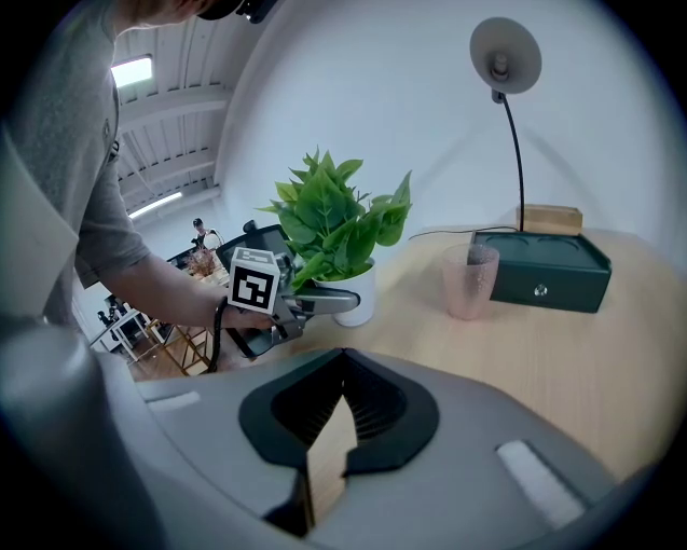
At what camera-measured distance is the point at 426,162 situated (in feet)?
1.773

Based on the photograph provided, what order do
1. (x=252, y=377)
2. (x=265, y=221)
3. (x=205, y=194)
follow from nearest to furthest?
(x=252, y=377) < (x=265, y=221) < (x=205, y=194)

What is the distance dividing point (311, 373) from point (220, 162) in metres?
3.808

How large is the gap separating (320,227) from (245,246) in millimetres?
893

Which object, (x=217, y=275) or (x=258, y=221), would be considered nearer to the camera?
(x=217, y=275)

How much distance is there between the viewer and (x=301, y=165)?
1.026 metres

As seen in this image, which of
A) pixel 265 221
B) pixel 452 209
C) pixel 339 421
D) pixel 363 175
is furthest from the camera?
pixel 265 221

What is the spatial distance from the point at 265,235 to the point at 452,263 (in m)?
1.063

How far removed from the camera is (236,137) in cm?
144.6

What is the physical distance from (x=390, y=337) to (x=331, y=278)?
0.121 metres

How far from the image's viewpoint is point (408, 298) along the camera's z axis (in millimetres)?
288

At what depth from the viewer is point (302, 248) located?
0.713 ft

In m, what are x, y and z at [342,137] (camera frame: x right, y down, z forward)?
(-0.008, -0.740, 0.720)

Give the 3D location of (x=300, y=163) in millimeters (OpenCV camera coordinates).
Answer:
(-314, -806, 1020)

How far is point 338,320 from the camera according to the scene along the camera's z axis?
0.908ft

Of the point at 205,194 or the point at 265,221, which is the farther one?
the point at 205,194

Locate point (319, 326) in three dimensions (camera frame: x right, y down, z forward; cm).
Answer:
(-4.5, 9.6, 29.6)

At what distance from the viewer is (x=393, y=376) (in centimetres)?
6.8

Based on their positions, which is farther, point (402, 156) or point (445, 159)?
point (402, 156)

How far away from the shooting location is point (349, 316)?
25.8 cm

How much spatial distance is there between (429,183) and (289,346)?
0.749m

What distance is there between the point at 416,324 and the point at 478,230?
478 mm

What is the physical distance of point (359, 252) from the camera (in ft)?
0.689
